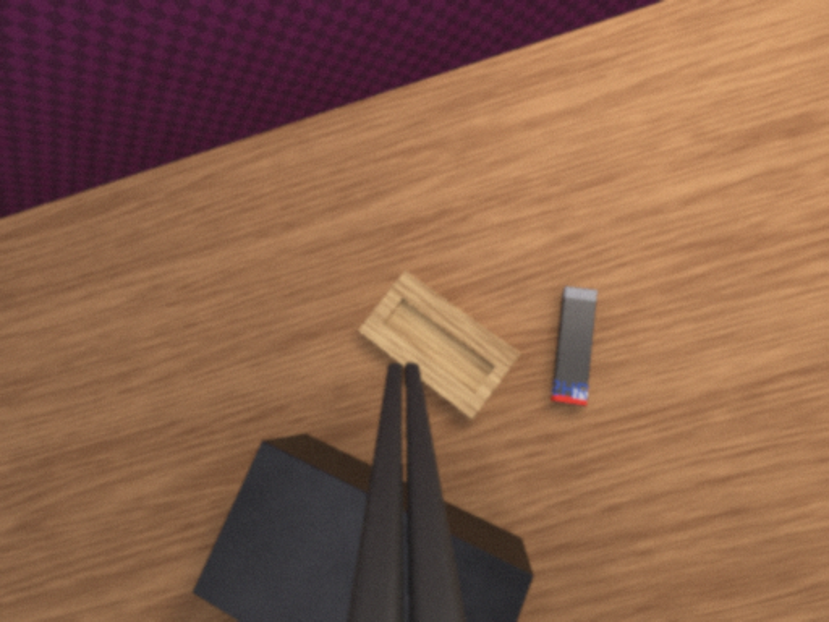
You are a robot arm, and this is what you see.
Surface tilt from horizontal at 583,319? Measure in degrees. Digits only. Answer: 0
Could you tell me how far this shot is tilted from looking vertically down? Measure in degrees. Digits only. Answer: 14
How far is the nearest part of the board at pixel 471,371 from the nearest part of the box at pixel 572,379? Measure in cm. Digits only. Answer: 3
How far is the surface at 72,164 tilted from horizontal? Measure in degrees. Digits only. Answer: 90
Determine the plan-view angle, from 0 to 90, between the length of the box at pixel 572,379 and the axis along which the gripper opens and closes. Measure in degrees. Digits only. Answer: 80
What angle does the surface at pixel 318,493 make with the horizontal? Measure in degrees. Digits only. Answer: 0
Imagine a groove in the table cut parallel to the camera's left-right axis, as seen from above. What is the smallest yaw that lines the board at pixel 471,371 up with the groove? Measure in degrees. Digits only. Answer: 38
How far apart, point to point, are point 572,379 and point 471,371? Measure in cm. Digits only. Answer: 8
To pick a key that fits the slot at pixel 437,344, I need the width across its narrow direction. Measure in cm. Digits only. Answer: 3
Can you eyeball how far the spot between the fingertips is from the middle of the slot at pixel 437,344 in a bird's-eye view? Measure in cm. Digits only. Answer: 4
